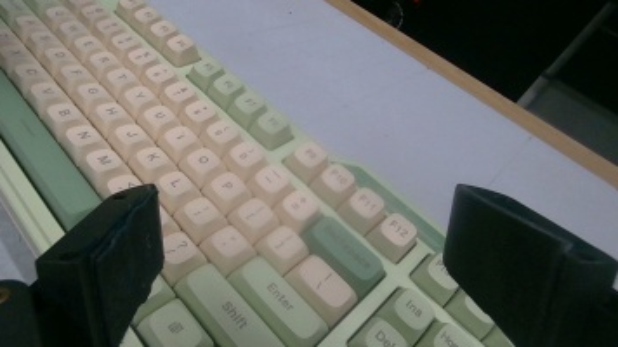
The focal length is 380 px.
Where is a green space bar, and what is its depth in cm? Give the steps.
Position in the image: (63, 188)
Endpoints: (13, 152), (43, 129)
Size in pixels = √((43 - 13)² + (152 - 129)²) = 38 px
True size ≈ 1.6 cm
Distance = focal length × true size / size in pixels = 380 × 1.6 / 38 = 16.0 cm
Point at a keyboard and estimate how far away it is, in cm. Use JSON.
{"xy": [308, 307], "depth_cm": 14.5}
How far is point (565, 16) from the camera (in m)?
1.27
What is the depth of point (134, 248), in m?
0.08
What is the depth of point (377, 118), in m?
0.30
